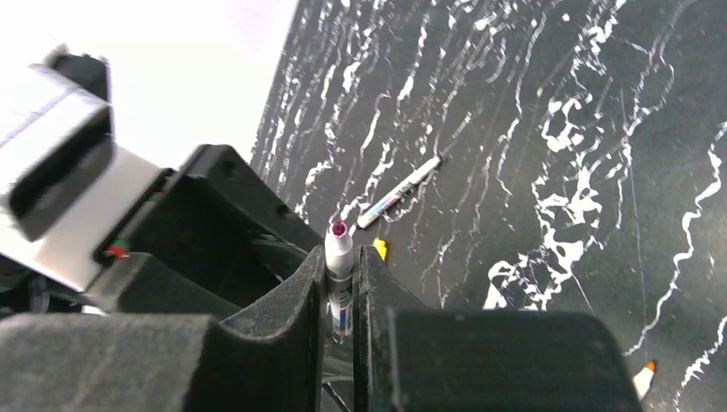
Please report the distance between the lens and the spot at pixel 69,34. 21.7 inches.
Is the spot at pixel 247,90 farther from the camera than the spot at pixel 559,96, or is it the other way around? The spot at pixel 247,90.
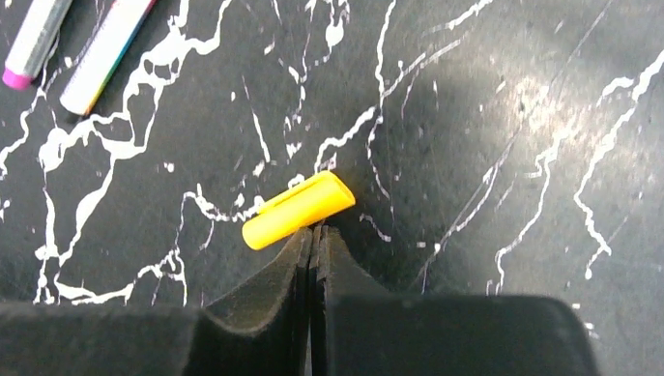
Please report the distance between the lens and the spot at pixel 264,296. 3.3 inches.
Is the spot at pixel 139,297 farther from the camera than the spot at pixel 414,281, or is it the other way around? The spot at pixel 139,297.
